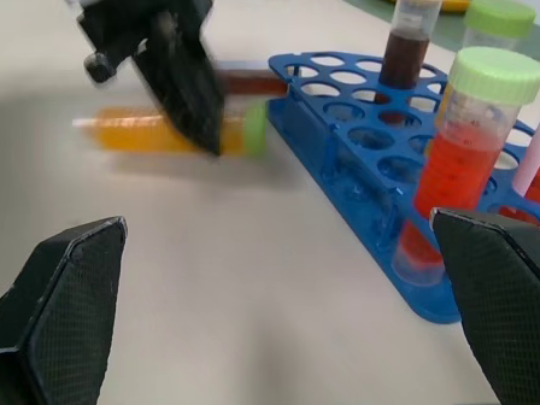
Q: distance between the spot at (247,283) and the spot at (66,377), in metres? Digits only.
0.169
dist the spot at (536,176) to the spot at (241,376), in metres? Digits only.
0.176
Which has more distance from the camera: the spot at (66,377) or the spot at (241,376)?
spot at (241,376)
Which is at less depth: the spot at (146,43) or the spot at (262,207)?
spot at (146,43)
